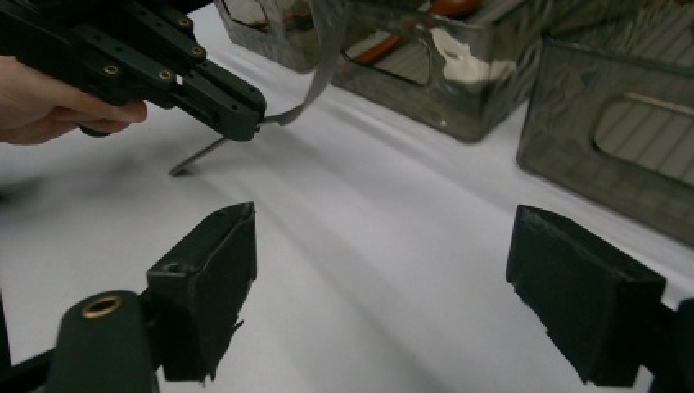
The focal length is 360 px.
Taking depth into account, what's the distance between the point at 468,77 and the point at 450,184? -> about 6.0 cm
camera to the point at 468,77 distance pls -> about 19.3 cm
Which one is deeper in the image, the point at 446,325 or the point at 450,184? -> the point at 450,184
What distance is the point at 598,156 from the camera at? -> about 16.2 cm
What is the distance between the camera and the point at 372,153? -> about 23.8 cm
